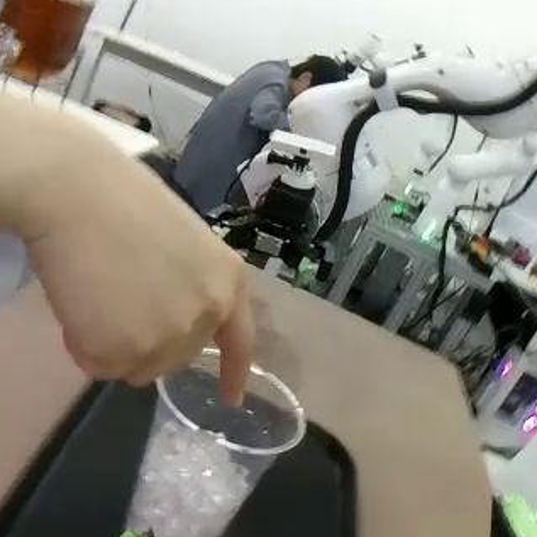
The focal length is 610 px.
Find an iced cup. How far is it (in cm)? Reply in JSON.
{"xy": [210, 449], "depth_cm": 32.0}
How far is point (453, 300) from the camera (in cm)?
279.2
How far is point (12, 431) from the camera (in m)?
0.44
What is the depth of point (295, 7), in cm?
344.1
